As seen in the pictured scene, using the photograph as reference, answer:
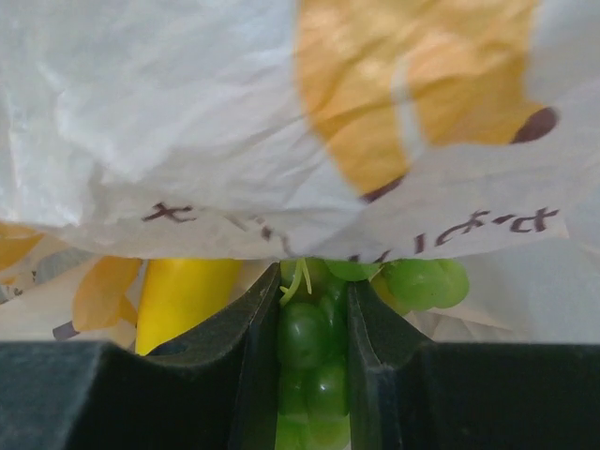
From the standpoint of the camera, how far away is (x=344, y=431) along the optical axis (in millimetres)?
119

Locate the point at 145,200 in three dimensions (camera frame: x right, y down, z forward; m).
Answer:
(-0.035, -0.006, 0.095)

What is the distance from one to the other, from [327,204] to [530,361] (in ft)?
0.20

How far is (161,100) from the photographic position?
0.280 feet

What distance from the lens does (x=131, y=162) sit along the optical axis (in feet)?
0.29

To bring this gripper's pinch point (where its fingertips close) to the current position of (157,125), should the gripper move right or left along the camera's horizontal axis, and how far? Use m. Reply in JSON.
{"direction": "left", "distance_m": 0.036}

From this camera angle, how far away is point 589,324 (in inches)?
7.40

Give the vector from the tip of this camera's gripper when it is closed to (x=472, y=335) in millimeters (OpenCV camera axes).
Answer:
(81, 38, 50)

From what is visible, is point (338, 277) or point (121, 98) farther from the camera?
point (338, 277)

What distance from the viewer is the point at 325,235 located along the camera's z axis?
98 millimetres

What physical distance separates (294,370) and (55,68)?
0.10 meters

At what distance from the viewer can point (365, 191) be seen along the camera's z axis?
0.09 meters

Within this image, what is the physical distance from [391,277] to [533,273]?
108mm

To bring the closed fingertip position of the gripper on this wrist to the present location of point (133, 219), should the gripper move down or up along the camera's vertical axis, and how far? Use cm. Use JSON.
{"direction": "up", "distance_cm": 1.9}

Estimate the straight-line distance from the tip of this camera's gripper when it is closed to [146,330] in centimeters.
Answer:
6.7

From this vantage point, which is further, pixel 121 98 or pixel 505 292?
pixel 505 292

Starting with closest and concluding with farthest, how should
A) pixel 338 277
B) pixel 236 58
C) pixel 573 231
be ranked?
1. pixel 236 58
2. pixel 338 277
3. pixel 573 231

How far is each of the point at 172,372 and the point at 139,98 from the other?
6.3 cm

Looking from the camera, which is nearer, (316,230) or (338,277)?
(316,230)

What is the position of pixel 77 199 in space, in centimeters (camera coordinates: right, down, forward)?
(-5.1, -0.6, 9.7)

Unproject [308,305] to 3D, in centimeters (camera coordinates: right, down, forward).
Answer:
(0.3, 2.4, 12.3)

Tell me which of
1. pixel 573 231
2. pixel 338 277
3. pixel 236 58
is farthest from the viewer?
pixel 573 231

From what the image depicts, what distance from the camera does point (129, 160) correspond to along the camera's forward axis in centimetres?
8.9

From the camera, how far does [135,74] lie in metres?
0.09

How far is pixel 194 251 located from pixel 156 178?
0.085ft

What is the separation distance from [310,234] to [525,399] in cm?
7.1

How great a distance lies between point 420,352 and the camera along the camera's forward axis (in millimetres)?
37
